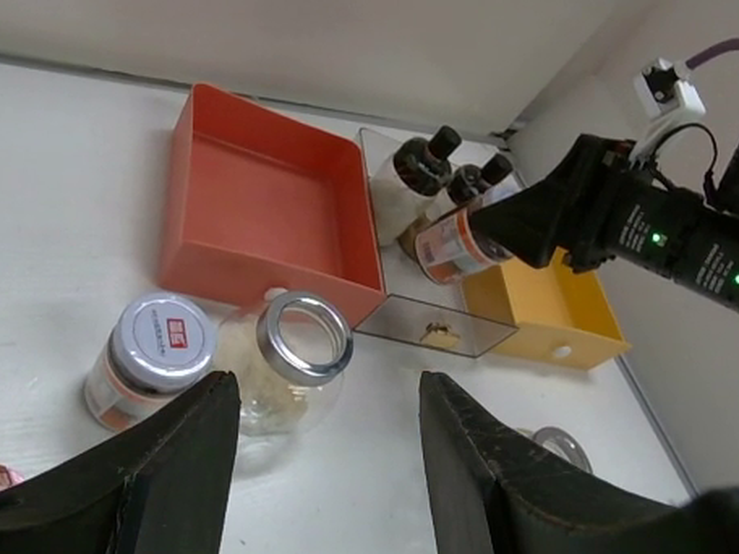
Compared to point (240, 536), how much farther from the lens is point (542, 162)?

0.588 m

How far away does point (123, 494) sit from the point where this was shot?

0.075 m

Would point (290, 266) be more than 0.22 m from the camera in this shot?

yes

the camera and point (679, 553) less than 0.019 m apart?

no

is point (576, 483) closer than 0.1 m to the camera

yes

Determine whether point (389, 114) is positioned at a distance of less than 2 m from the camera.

yes

